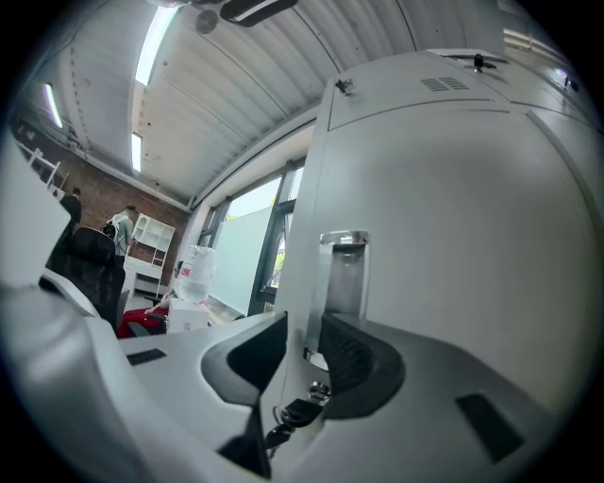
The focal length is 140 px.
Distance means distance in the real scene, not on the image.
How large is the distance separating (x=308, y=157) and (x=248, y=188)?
2.338 m

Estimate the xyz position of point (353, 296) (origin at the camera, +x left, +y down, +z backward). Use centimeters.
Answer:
(-4.0, 4.4, -10.6)

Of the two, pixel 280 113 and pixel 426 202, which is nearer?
pixel 426 202

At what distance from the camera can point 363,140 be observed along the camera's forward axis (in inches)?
5.37

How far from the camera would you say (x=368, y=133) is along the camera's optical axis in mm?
136

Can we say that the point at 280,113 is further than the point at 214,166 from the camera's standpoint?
No

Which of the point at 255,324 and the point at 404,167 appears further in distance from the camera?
the point at 404,167

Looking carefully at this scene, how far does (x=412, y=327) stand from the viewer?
6.4 centimetres

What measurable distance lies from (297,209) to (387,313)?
0.128 meters

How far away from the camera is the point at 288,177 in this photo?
1.516 metres

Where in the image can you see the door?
[453,236]

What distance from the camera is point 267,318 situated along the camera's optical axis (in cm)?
9.0

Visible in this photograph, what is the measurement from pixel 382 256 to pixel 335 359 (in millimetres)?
76

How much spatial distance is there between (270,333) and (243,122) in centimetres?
217.3

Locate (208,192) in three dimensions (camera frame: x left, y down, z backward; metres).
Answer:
(2.107, -1.084, -2.716)

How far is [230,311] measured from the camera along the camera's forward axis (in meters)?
1.325

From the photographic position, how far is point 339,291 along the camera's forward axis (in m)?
0.112

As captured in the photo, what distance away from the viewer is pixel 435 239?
72 mm
